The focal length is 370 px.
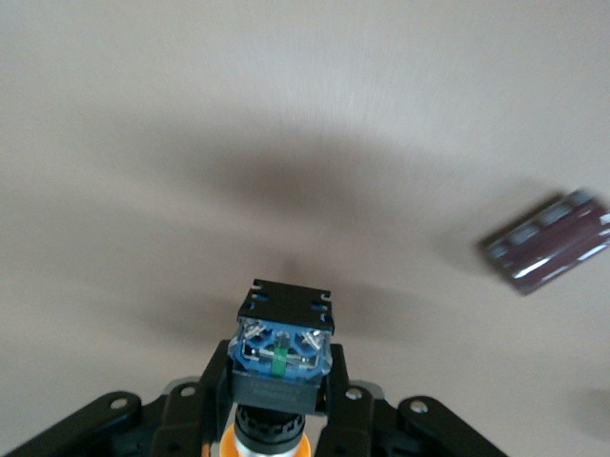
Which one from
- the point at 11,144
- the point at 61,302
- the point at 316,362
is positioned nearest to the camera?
the point at 316,362

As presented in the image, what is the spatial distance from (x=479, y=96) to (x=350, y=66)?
6.3cm

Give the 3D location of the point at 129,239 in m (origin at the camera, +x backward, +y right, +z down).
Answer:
(-0.200, -0.097, 0.005)

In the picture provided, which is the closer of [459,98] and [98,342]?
[459,98]

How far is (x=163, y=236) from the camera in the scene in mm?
199

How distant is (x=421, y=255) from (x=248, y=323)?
0.104 metres

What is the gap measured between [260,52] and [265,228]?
8.6cm

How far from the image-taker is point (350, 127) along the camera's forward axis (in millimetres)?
180

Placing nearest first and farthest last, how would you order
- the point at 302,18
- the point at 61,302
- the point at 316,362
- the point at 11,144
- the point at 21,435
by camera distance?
the point at 316,362 < the point at 302,18 < the point at 11,144 < the point at 61,302 < the point at 21,435

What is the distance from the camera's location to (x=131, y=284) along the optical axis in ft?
0.679

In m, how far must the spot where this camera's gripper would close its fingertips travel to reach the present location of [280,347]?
0.033

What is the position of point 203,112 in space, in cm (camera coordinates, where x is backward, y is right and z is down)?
(-18.2, -5.1, -5.8)

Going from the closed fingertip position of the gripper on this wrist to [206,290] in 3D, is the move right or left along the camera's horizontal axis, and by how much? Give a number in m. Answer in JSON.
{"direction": "left", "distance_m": 0.046}

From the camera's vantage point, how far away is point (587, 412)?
216 millimetres

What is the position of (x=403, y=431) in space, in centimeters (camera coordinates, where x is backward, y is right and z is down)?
(-10.5, 2.8, 5.8)

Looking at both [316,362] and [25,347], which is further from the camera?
[25,347]

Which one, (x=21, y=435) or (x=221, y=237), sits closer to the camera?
(x=221, y=237)

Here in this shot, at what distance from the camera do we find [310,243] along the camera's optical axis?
0.644 feet

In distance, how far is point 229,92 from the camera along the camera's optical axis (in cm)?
17.9

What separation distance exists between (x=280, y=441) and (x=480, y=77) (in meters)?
0.183

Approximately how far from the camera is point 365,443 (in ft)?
0.291

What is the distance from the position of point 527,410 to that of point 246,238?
19.5 centimetres

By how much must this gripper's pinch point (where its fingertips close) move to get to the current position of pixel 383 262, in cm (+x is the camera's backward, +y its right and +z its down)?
(-3.4, 5.2, -4.2)

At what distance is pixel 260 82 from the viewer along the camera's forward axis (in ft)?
0.580

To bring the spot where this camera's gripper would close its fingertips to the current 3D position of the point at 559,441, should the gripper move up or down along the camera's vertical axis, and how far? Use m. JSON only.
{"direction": "down", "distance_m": 0.069}

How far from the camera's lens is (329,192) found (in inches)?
7.44

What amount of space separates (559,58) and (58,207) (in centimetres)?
26.1
